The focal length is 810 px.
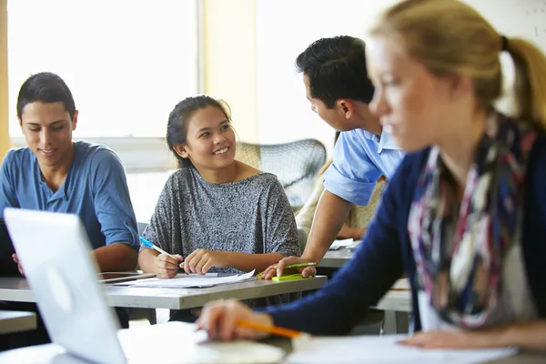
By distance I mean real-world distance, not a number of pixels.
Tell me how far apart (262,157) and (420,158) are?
412 cm

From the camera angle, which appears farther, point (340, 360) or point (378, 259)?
point (378, 259)

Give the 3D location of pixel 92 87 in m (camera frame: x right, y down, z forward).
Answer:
(-1.10, -0.57, 4.94)

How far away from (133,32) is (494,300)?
4.47 metres

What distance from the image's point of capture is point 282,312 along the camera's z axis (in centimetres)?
134

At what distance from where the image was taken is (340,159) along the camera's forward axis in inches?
109

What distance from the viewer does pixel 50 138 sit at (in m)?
2.80

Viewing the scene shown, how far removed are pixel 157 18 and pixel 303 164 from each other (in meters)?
1.42

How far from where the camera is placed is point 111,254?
2641mm

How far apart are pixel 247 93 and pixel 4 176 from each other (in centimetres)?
336

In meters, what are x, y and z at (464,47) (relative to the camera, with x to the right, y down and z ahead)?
(0.29, -0.20, 1.21)

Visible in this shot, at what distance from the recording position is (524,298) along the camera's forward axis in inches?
46.4

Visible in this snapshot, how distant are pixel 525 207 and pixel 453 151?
14cm

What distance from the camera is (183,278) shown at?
2.36 m

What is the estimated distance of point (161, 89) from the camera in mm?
5539

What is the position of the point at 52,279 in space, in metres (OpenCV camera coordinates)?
(-0.34, 0.15, 1.24)

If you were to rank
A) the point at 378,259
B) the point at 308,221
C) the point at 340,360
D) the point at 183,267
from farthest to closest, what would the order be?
the point at 308,221
the point at 183,267
the point at 378,259
the point at 340,360

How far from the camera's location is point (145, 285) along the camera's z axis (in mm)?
2221

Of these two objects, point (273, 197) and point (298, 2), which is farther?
point (298, 2)

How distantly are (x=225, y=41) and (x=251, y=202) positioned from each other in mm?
3476

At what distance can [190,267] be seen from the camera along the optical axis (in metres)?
2.46

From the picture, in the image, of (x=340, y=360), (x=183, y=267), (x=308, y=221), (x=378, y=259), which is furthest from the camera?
(x=308, y=221)

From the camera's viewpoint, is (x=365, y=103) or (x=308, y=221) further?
(x=308, y=221)
